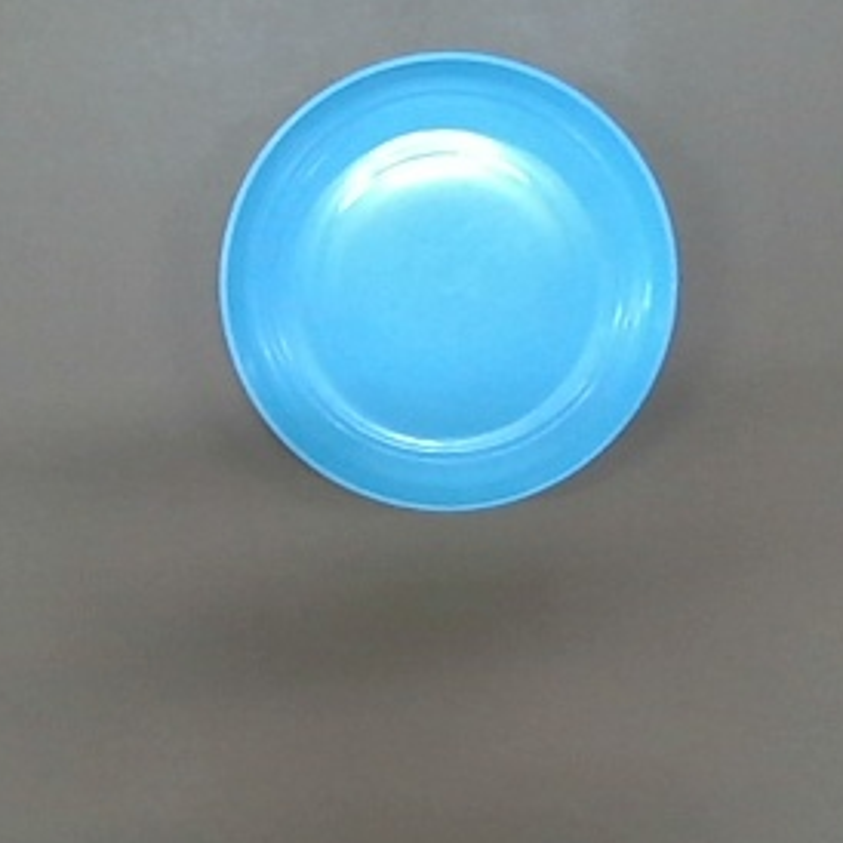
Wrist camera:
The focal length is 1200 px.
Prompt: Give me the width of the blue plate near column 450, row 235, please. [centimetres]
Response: 20 centimetres

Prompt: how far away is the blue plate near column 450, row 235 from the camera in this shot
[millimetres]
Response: 528 millimetres

